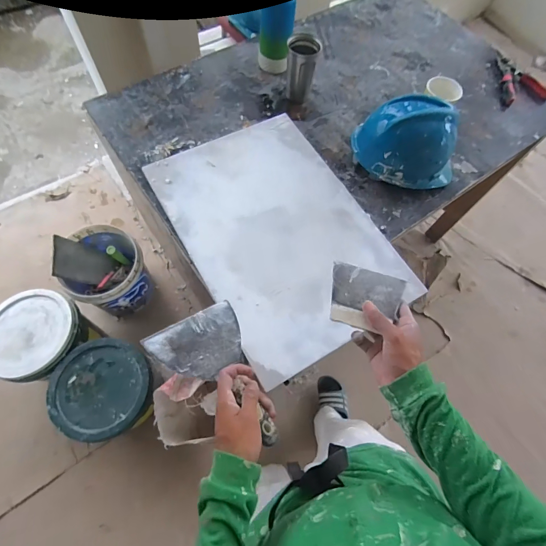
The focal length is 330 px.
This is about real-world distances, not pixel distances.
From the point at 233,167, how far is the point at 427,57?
75.8 centimetres

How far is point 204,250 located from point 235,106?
17.98 inches

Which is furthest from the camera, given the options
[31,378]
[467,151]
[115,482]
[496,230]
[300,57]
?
[496,230]

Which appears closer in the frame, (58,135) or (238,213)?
(238,213)

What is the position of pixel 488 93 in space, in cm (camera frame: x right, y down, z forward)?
(64.4, -53.7, 100.0)

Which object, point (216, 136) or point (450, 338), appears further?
point (450, 338)

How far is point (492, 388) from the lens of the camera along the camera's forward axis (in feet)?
4.621

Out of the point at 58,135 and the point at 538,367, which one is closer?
the point at 538,367

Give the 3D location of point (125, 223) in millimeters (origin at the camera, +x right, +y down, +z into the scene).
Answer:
(-723, -240, 1632)

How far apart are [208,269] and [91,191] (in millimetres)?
1301

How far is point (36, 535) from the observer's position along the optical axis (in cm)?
115.5

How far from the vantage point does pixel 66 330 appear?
1.101 metres

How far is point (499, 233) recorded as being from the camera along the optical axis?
73.98 inches

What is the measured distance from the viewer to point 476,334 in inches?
59.00

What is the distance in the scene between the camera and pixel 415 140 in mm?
735

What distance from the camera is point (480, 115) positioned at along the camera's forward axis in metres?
0.975

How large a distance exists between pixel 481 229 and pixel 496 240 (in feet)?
0.320

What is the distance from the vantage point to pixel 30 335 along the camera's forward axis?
1.082 m

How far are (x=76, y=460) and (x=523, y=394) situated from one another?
5.918ft

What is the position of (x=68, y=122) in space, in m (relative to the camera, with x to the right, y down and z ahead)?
(-1.265, -0.933, 2.068)

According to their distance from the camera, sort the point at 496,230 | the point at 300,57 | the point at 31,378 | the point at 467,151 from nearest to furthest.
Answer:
1. the point at 300,57
2. the point at 467,151
3. the point at 31,378
4. the point at 496,230

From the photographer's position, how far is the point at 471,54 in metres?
1.066

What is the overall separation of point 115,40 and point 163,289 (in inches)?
39.04
